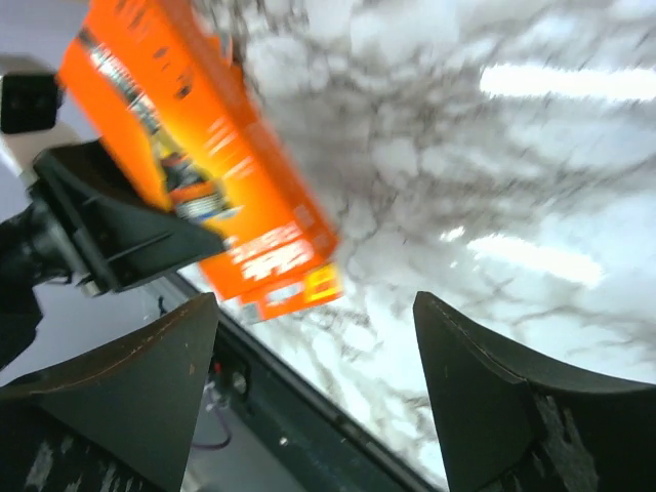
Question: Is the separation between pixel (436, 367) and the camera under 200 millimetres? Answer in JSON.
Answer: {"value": true}

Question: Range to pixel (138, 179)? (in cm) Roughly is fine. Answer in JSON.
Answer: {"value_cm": 25}

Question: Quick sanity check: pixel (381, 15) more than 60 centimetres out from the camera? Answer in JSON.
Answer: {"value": false}

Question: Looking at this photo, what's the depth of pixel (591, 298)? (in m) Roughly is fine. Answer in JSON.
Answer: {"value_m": 0.22}

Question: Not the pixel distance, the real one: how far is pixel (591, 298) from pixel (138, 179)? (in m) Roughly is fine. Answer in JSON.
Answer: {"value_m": 0.28}

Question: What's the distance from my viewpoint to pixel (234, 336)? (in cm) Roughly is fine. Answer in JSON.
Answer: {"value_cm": 55}

